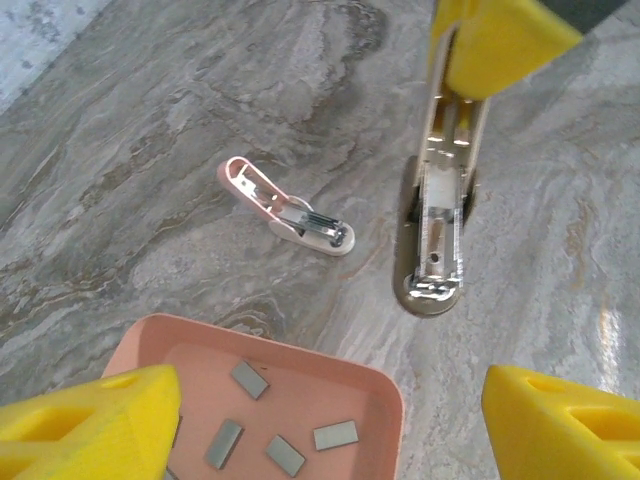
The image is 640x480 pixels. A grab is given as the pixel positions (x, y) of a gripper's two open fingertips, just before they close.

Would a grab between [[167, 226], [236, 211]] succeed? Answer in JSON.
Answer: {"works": false, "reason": "finger_hits_object"}

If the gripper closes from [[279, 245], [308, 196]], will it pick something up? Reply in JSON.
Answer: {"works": true}

